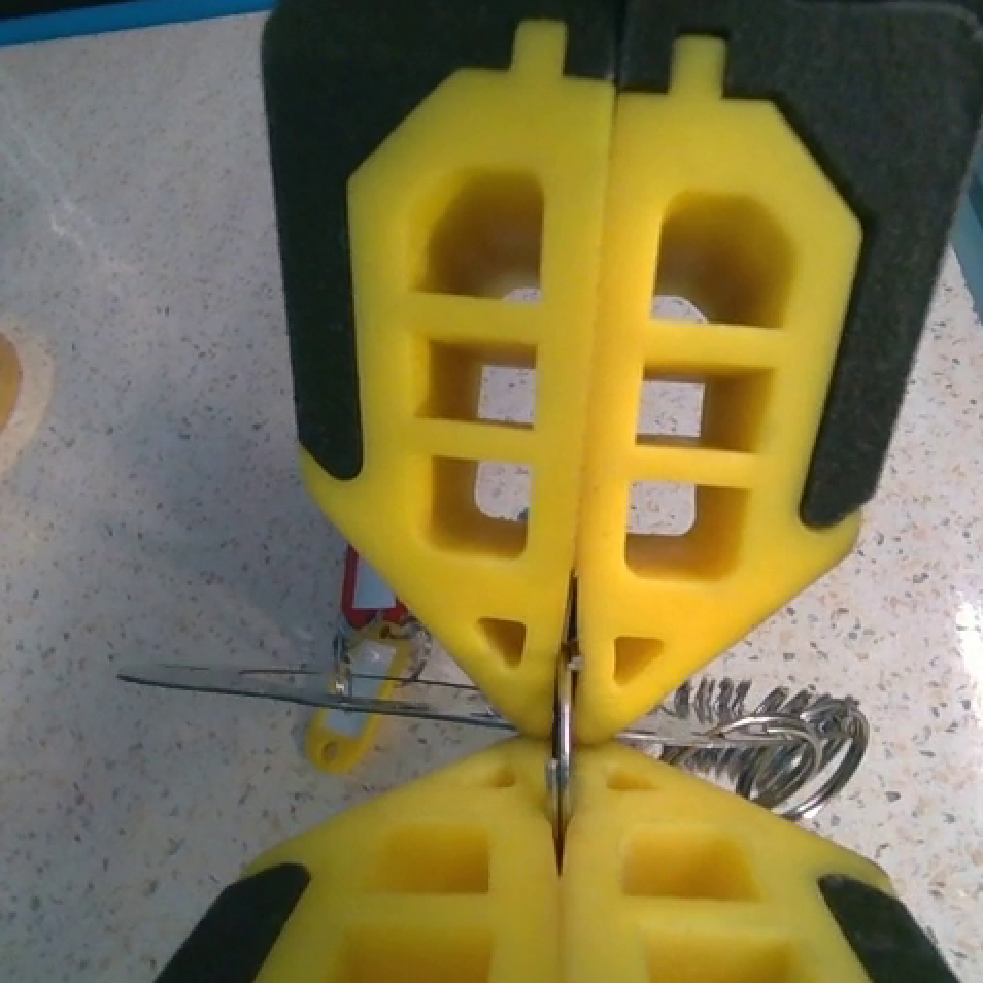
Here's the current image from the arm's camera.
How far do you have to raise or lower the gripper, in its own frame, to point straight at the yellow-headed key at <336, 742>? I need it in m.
0.106 down
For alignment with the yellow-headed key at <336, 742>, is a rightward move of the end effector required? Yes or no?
no
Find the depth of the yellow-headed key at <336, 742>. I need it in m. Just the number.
0.244
